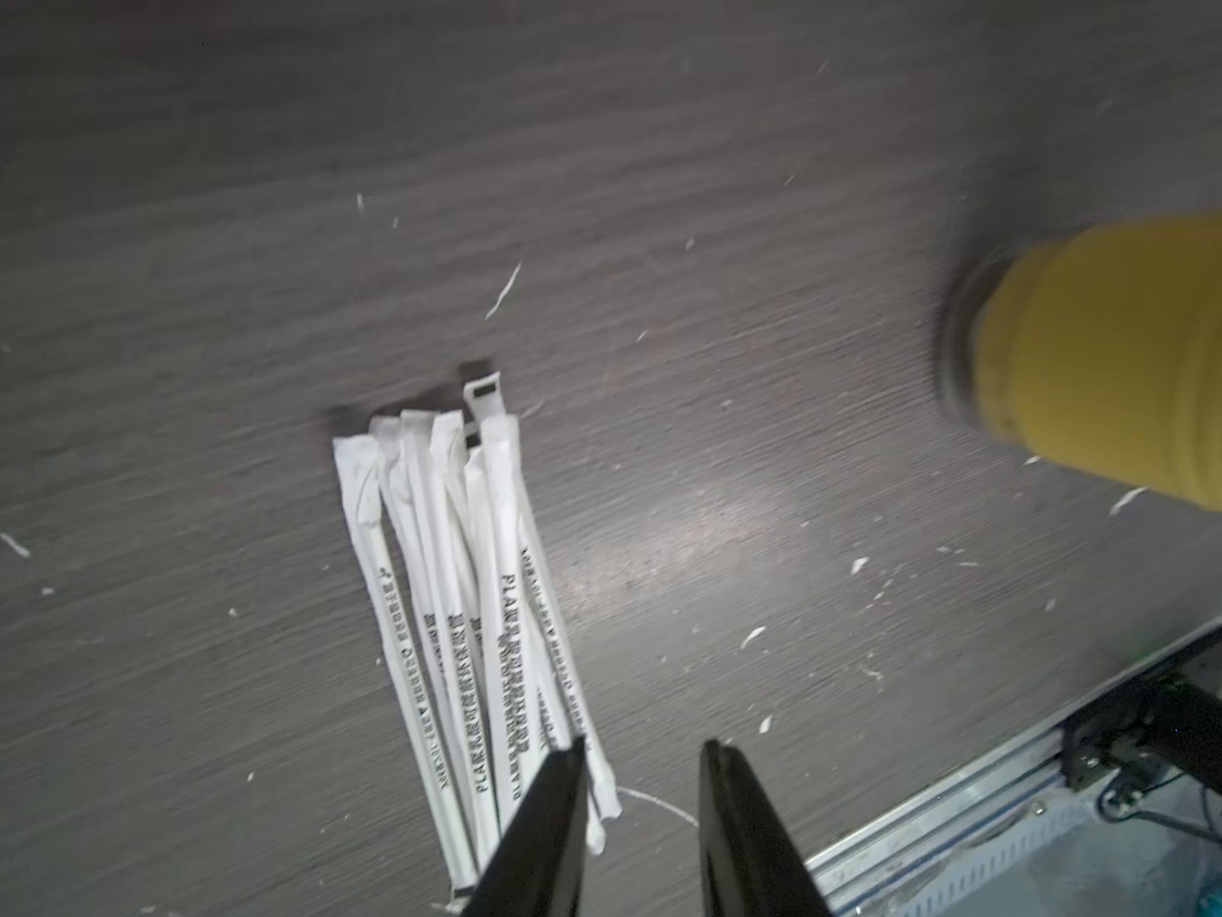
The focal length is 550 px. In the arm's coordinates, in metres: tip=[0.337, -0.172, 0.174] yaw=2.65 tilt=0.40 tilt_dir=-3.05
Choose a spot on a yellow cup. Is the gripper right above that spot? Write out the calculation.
Yellow cup: pixel (1174, 351)
Spot straight below the gripper: (518, 512)
Gap right in the image ≈ 0.234 m
Gap up in the image ≈ 0.061 m
Image right, in the arm's axes = (cos(yaw), sin(yaw)) = (cos(2.65), sin(2.65)) = (-0.882, 0.472)
Image up, in the arm's axes = (-sin(yaw), cos(yaw)) = (-0.472, -0.882)
Move = gap right · image right + gap up · image up = 0.234 · (-0.882, 0.472) + 0.061 · (-0.472, -0.882) = (-0.235, 0.057) m
Target = tip + move = (0.337, -0.172) + (-0.235, 0.057) = (0.102, -0.115) m
Distance to move = √((-0.235)² + 0.057²) = 0.242 m
Lined up (within 0.02 m)? 0.242 ≥ 0.02, so no
